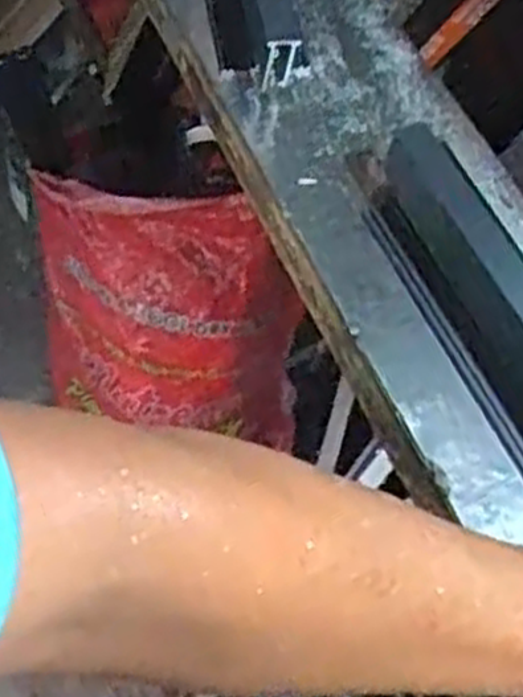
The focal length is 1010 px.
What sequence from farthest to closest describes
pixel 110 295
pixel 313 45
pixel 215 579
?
pixel 110 295 > pixel 313 45 > pixel 215 579

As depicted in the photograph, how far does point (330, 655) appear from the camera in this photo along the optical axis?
1.082ft

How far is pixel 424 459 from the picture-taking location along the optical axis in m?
0.541

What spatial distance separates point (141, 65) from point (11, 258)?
512mm

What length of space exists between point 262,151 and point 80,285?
0.366 meters

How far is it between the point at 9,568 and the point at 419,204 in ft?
1.417

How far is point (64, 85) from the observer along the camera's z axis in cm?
132.1

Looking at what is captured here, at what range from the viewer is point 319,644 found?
0.323 meters

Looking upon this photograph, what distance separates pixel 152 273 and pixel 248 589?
0.626 meters

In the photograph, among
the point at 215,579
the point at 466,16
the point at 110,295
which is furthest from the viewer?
the point at 110,295

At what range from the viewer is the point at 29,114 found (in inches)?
53.16

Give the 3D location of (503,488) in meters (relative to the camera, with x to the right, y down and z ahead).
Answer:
(0.124, 0.071, 0.544)

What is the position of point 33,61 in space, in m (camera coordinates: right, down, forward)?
(-0.314, -0.395, 1.336)

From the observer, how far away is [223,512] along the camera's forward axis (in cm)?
28.5

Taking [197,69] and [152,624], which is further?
[197,69]

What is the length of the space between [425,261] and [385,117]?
0.346ft

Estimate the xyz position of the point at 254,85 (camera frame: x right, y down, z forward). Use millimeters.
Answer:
(-4, -170, 636)

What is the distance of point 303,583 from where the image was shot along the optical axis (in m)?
0.306

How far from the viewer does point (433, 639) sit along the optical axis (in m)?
0.353

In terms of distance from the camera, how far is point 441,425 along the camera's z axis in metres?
0.551

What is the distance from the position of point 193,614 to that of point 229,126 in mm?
401

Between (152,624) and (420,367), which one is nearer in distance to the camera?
(152,624)

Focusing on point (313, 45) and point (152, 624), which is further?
point (313, 45)
